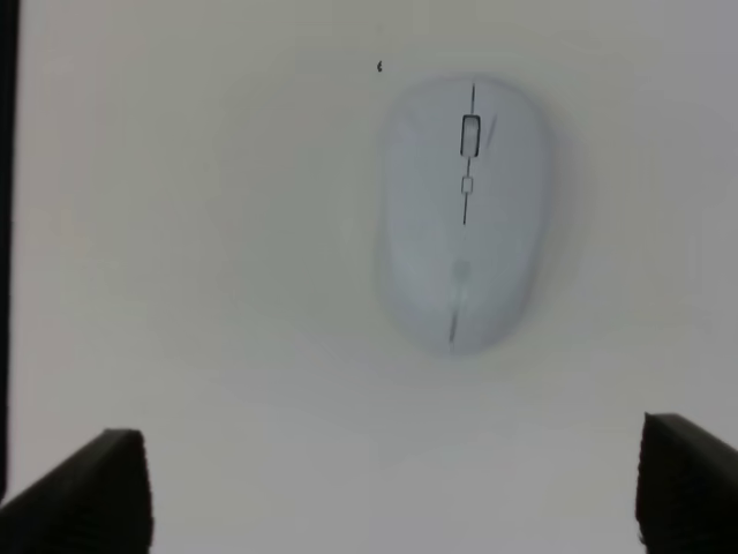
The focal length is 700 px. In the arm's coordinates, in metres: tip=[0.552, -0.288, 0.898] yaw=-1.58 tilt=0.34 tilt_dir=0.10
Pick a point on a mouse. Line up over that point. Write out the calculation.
Mouse: at (461, 208)
Spot straight below the gripper: (379, 329)
Error right in the image: about 0.033 m
Error up in the image: about 0.049 m
Image right, in the arm's axes = (cos(yaw), sin(yaw)) = (cos(-1.58), sin(-1.58)) = (-0.009, -1.000)
Image up, in the arm's axes = (-sin(yaw), cos(yaw)) = (1.000, -0.009)
Move = error right * image right + error up * image up = 0.033 * (-0.009, -1.000) + 0.049 * (1.000, -0.009) = (0.049, -0.033) m
New position = tip + move = (0.552, -0.288) + (0.049, -0.033) = (0.601, -0.321) m
Length of the move = sqrt(0.049^2 + (-0.033)^2) = 0.059 m
Already lined up (within 0.02 m)? 0.059 >= 0.02, so no
